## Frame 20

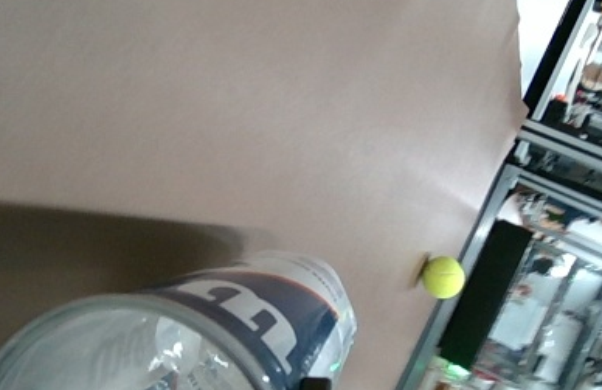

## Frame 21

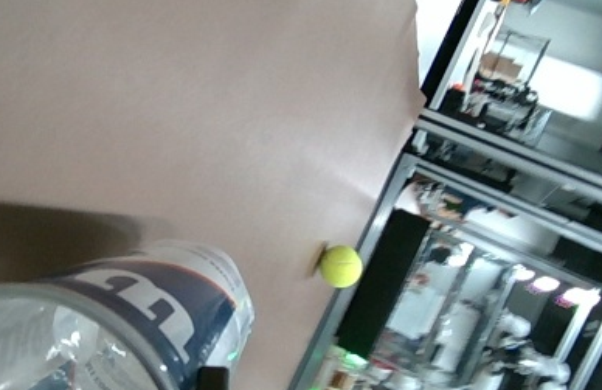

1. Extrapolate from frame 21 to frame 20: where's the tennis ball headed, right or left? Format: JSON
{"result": "right"}
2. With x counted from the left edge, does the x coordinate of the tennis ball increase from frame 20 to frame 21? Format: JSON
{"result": "no"}
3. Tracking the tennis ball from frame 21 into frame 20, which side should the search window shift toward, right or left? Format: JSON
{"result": "right"}
